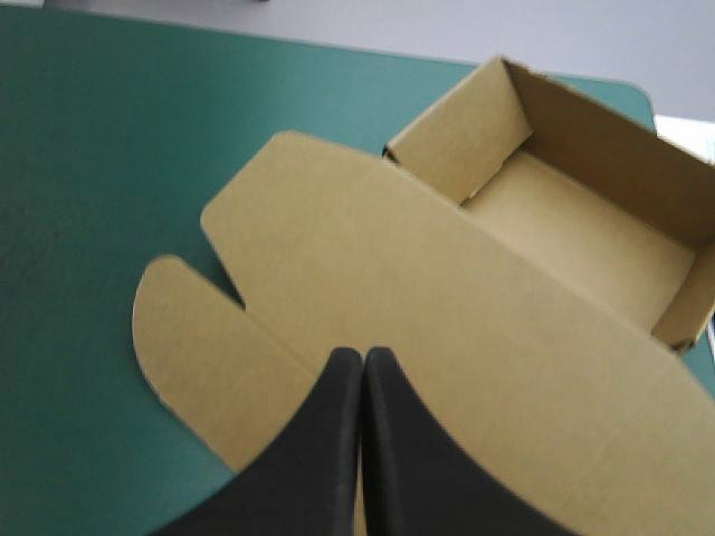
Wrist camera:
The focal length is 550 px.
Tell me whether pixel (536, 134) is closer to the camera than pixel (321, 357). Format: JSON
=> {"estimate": false}
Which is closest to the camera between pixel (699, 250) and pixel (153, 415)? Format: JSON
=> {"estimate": "pixel (153, 415)"}
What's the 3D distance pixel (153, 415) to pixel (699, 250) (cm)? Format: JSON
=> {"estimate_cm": 53.1}
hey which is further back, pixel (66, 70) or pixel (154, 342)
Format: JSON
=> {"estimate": "pixel (66, 70)"}
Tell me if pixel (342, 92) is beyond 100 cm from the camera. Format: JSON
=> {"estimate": false}
